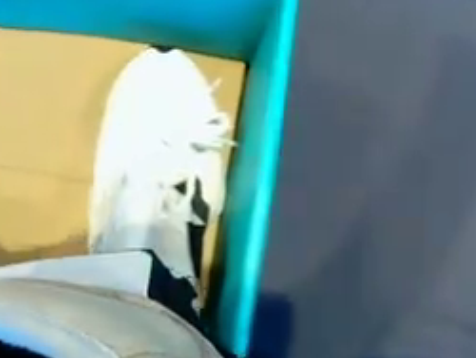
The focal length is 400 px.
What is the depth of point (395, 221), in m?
0.406
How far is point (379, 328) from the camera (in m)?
0.394
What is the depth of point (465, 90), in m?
0.444
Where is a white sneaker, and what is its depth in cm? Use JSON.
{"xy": [162, 139], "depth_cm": 27.9}
